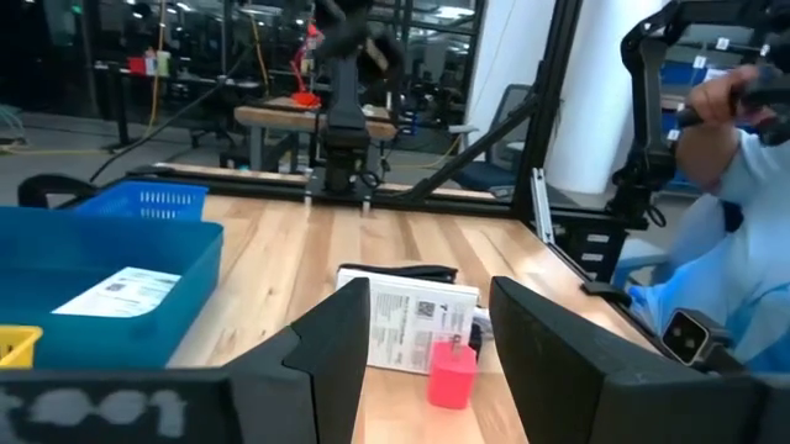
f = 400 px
(1) Measured from the camera, what are the coordinates of the pink plug along x right, y down, z forward? Please use m.
Solution: 0.044, 0.109, 0.314
